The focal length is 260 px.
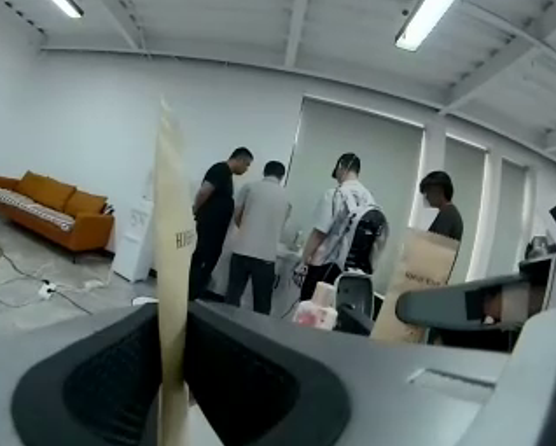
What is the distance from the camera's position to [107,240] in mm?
2745

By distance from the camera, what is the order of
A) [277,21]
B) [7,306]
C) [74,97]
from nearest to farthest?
[7,306]
[277,21]
[74,97]

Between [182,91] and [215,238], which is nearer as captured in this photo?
[215,238]

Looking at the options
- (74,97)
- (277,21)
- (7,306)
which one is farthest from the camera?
(74,97)

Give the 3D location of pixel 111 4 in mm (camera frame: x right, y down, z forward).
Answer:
(-1564, -2316, 1787)

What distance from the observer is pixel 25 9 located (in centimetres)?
171.2

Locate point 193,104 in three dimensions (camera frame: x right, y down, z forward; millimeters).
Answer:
(-967, -1460, 2906)

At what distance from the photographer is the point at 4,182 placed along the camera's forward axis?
7.277ft

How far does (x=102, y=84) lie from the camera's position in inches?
107.47

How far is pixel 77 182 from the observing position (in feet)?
8.916

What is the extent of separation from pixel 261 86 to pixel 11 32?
153.40 inches

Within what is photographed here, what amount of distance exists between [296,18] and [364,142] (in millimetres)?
1707

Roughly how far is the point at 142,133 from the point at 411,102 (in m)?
3.481

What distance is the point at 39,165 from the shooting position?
8.578 feet

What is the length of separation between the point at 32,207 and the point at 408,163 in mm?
4568

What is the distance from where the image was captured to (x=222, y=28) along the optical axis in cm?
247.4

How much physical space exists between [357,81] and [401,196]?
144.1 centimetres

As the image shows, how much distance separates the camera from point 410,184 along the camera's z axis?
3.355 meters

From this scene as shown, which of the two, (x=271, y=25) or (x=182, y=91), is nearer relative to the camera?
(x=271, y=25)

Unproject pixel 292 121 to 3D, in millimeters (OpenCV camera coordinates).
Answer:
(221, -1180, 3088)

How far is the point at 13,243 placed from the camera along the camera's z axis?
5.957ft

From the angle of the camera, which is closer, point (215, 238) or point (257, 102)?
point (215, 238)

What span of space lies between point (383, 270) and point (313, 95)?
7.266ft
